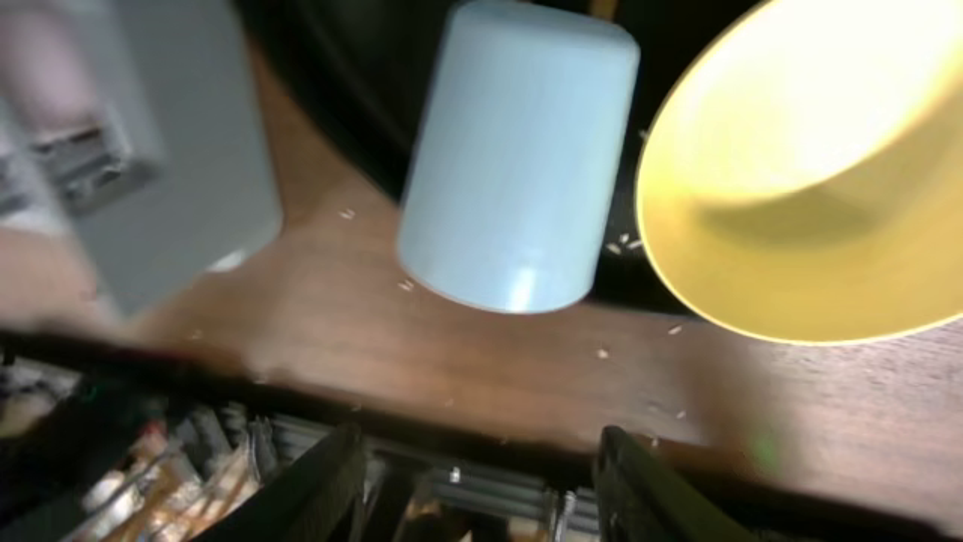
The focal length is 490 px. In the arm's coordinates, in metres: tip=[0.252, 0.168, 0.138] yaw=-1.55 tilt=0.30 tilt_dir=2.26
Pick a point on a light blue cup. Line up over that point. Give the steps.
Light blue cup: at (518, 158)
Where the gripper would land: (533, 250)
Offset right in the picture ≈ -0.007 m
Offset up in the picture ≈ 0.026 m
Picture right, in the arm's axes = (cos(yaw), sin(yaw)) = (cos(-1.55), sin(-1.55)) = (0.021, -1.000)
Picture up, in the arm's axes = (-sin(yaw), cos(yaw)) = (1.000, 0.021)
Move = offset right × picture right + offset up × picture up = -0.007 × (0.021, -1.000) + 0.026 × (1.000, 0.021) = (0.026, 0.008) m
Goal = tip + move = (0.252, 0.168) + (0.026, 0.008) = (0.278, 0.176) m
Length of the move = √(0.026² + 0.008²) = 0.027 m
Already lined up (within 0.02 m)? 0.027 ≥ 0.02, so no
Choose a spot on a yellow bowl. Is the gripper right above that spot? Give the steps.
Yellow bowl: at (814, 166)
Where the gripper would land: (533, 250)
Offset right in the picture ≈ 0.098 m
Offset up in the picture ≈ 0.009 m
Picture right, in the arm's axes = (cos(yaw), sin(yaw)) = (cos(-1.55), sin(-1.55)) = (0.021, -1.000)
Picture up, in the arm's axes = (-sin(yaw), cos(yaw)) = (1.000, 0.021)
Move = offset right × picture right + offset up × picture up = 0.098 × (0.021, -1.000) + 0.009 × (1.000, 0.021) = (0.011, -0.098) m
Goal = tip + move = (0.252, 0.168) + (0.011, -0.098) = (0.263, 0.070) m
Length of the move = √(0.011² + (-0.098)²) = 0.099 m
Lined up (within 0.02 m)? 0.099 ≥ 0.02, so no
